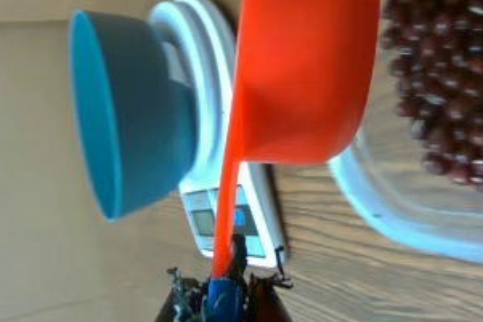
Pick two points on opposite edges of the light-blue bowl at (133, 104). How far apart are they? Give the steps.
Physical size: about 13.9 cm
Opposite edges: (124, 16), (146, 205)
Size in the image = sqrt((146 - 124)^2 + (205 - 16)^2) = 190 px
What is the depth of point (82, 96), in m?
0.480
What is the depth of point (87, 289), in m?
1.132
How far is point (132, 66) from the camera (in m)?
0.350
